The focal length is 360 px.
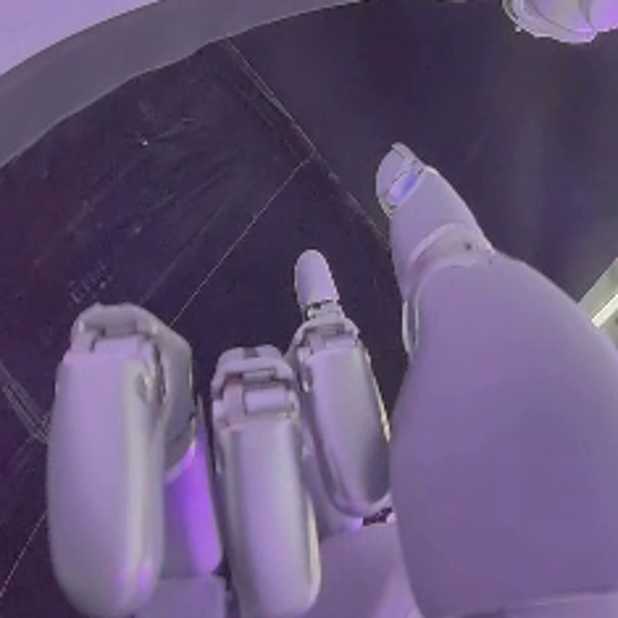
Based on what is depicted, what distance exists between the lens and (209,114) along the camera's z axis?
93.0 cm

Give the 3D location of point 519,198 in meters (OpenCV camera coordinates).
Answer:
(0.691, -0.308, 1.022)

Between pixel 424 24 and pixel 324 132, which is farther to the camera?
pixel 324 132

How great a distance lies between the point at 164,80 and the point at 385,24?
62.1cm

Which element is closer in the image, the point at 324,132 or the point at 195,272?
the point at 195,272

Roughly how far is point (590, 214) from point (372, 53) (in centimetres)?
88.6

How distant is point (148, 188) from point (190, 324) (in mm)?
282

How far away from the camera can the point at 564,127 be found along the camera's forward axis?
0.876 m

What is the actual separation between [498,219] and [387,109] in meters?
0.485

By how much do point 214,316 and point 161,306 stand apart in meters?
0.126

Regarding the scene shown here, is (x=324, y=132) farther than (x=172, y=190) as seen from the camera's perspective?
Yes

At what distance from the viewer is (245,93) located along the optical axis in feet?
3.275

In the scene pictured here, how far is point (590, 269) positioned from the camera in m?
1.056

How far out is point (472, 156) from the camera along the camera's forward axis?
1.007 m

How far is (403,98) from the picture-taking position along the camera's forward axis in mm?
981

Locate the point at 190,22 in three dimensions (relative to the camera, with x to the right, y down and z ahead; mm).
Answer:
(-136, -228, 322)

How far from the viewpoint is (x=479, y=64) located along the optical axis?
0.873 m

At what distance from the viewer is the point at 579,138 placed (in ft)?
2.864

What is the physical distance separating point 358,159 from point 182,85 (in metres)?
0.560

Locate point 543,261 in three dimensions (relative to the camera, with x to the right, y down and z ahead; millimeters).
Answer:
(841, -144, 1093)

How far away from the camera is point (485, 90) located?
90.5cm
